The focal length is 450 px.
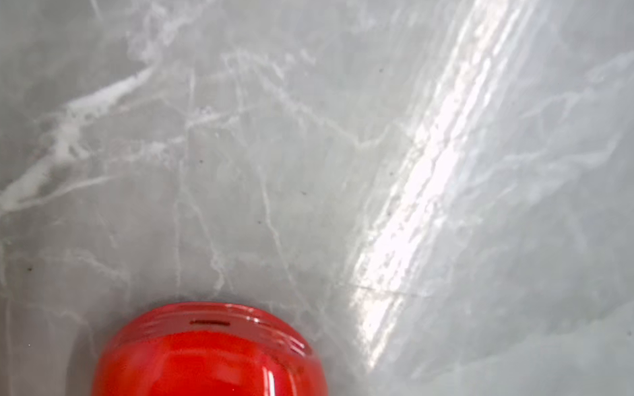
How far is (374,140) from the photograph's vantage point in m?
0.12

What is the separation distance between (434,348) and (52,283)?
0.330ft

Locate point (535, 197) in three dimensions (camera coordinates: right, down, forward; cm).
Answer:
(4.9, 0.1, 12.4)

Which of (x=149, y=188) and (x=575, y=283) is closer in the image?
(x=149, y=188)

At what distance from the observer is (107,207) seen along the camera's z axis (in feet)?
0.35

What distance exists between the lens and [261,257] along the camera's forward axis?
0.375ft

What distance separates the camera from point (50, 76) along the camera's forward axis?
0.10 m

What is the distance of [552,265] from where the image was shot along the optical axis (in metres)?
0.13

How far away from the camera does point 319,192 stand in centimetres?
11.5

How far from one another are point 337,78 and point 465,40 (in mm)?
29

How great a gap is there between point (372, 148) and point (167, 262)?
0.186 ft

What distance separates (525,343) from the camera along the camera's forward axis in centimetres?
12.9

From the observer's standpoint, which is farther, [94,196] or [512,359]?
[512,359]

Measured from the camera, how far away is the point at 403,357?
12.4cm

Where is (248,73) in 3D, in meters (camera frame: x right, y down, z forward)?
(-0.017, -0.027, 0.109)

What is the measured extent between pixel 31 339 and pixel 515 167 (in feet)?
0.42

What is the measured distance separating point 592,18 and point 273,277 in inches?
3.48

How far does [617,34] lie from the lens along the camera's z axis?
12.2 cm

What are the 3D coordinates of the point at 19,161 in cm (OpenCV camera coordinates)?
(-7.4, -0.9, 10.1)

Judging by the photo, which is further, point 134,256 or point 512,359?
point 512,359

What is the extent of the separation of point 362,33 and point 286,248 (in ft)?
0.16
